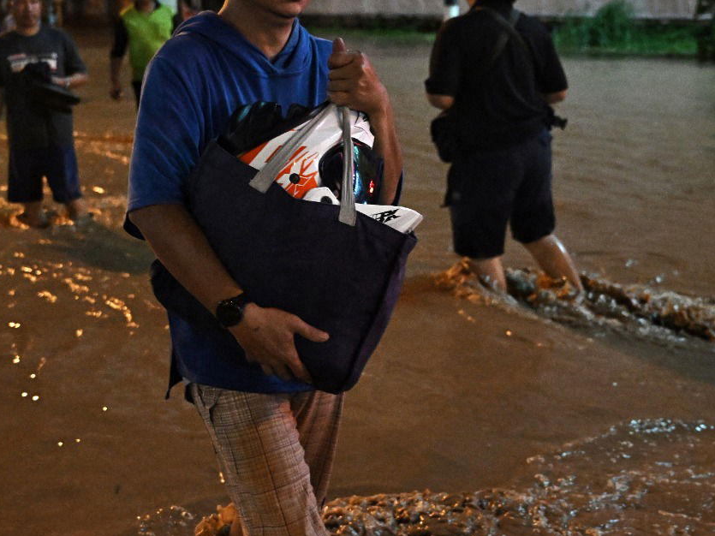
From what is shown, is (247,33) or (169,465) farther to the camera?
(169,465)

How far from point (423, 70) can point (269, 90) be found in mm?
17252

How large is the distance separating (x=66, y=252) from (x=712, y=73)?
14281 millimetres

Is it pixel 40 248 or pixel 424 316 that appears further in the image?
pixel 40 248

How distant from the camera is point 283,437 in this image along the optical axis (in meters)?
2.55

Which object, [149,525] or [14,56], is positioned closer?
[149,525]

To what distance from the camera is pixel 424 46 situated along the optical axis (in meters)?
25.9

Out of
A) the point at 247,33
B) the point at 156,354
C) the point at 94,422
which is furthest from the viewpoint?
the point at 156,354

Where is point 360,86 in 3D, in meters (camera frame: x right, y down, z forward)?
(0.00, -0.38, 2.37)

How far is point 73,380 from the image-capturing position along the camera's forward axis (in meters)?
4.93

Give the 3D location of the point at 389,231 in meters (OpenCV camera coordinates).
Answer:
(0.06, -0.07, 2.33)

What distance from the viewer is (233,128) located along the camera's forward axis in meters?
2.36

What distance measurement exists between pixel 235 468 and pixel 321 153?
0.75 metres

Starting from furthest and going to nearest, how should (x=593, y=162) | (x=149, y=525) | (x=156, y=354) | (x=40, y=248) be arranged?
1. (x=593, y=162)
2. (x=40, y=248)
3. (x=156, y=354)
4. (x=149, y=525)

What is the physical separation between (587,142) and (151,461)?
26.9 feet

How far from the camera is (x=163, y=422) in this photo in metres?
4.47

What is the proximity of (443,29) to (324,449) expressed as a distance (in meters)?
3.10

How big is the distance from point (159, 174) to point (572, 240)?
558cm

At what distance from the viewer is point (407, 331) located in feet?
18.5

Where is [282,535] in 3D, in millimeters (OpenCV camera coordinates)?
(-170, 602, 2540)

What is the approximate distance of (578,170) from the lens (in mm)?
10028

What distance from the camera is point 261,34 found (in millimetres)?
2508

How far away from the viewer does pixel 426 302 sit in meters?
6.08
